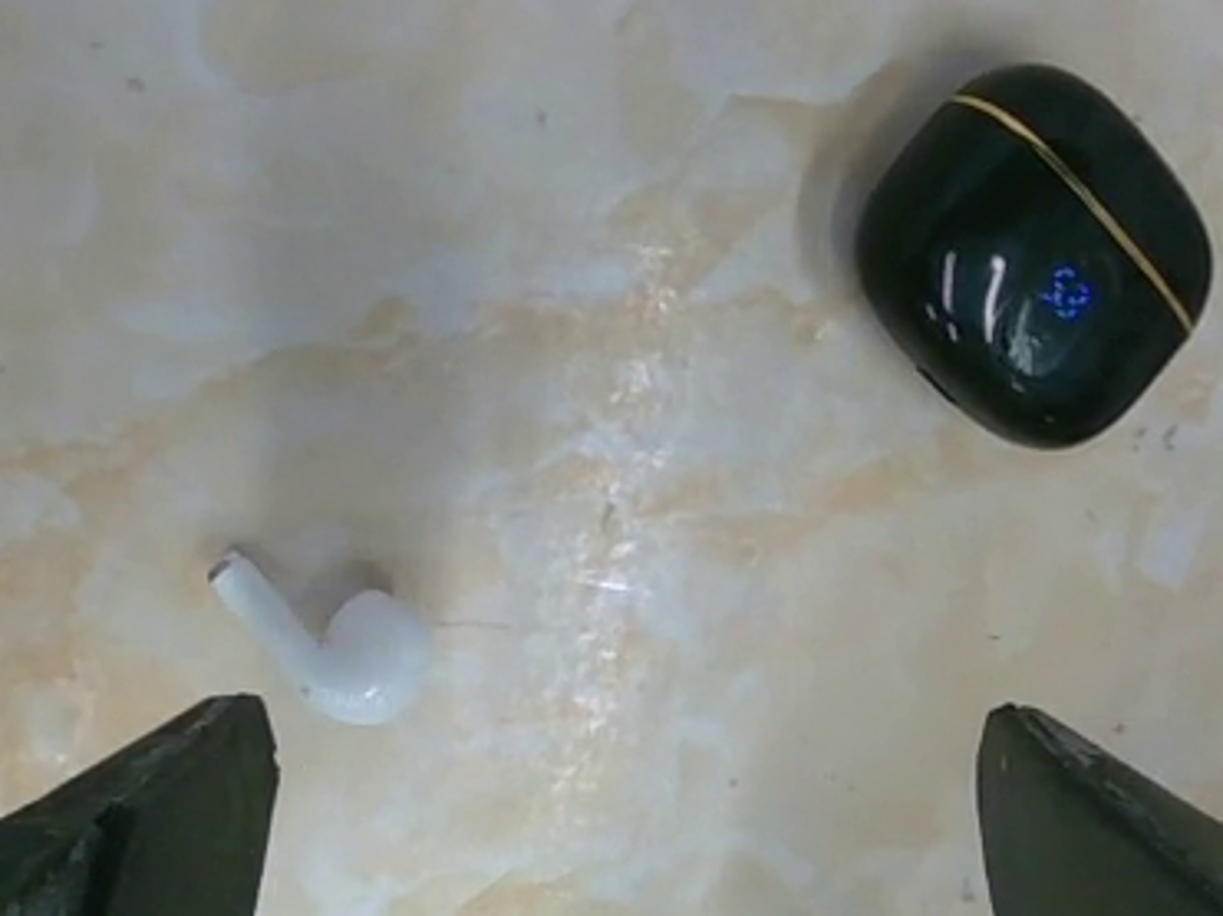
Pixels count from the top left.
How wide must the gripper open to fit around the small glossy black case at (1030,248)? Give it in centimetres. 5 centimeters.
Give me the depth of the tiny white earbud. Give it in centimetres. 20 centimeters.
